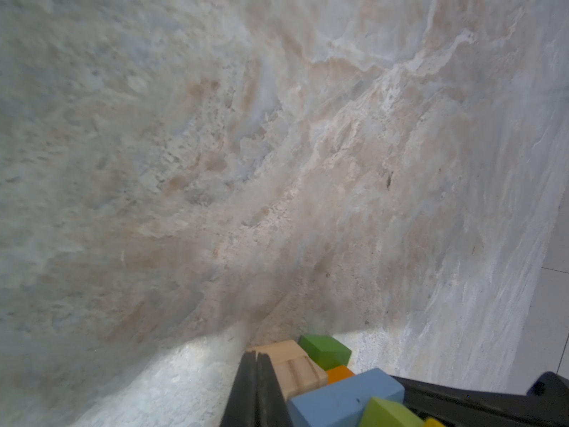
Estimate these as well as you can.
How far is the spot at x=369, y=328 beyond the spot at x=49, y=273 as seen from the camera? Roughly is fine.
It's 12 cm farther away.
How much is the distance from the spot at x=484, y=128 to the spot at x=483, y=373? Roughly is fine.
About 35 cm, straight-line.
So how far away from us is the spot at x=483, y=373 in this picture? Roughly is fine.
39 cm, roughly.
